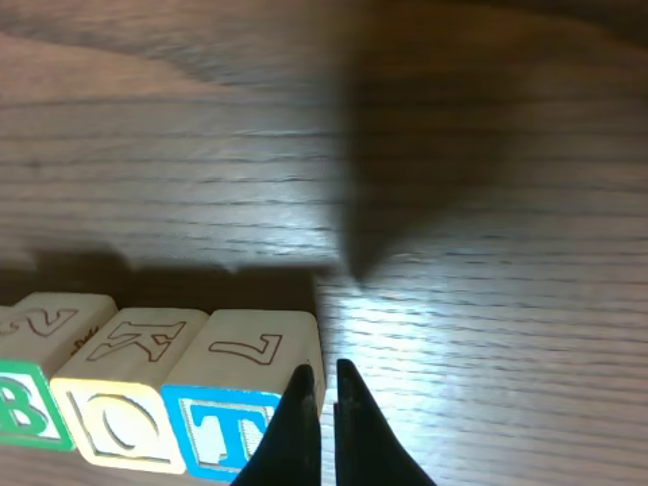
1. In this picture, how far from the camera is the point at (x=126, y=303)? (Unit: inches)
5.1 in
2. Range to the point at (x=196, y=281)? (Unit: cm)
12.0 cm
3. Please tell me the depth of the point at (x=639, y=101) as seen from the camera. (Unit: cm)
8.4 cm
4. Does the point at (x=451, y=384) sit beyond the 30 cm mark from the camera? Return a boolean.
false
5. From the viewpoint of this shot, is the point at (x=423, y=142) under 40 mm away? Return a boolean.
false
